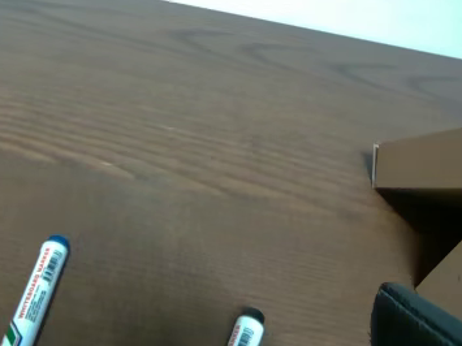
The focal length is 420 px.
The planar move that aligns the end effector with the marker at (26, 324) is 75 millimetres to the left and 102 millimetres down.
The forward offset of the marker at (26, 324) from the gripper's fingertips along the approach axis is 85 millimetres.
